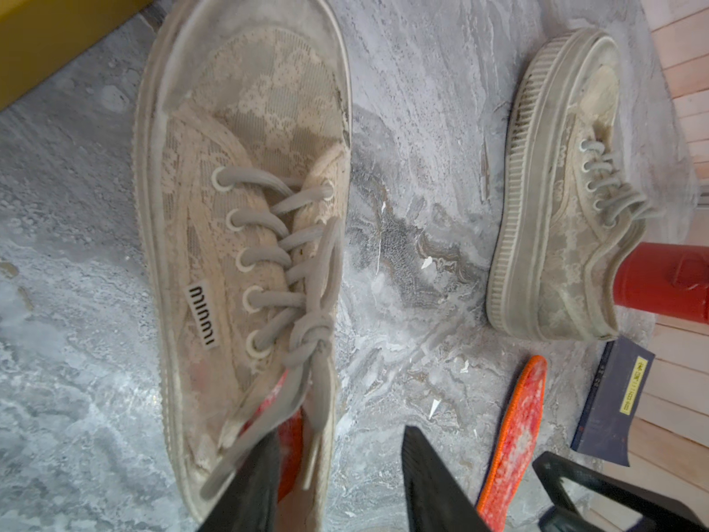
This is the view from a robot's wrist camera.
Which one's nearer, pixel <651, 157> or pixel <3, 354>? pixel <3, 354>
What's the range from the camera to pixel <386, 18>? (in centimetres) 19.5 cm
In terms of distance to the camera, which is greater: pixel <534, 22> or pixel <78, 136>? pixel <534, 22>
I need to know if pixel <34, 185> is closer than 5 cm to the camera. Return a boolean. false
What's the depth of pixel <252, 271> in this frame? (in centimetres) 10.5 cm
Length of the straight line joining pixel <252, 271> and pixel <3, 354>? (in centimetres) 12.2 cm
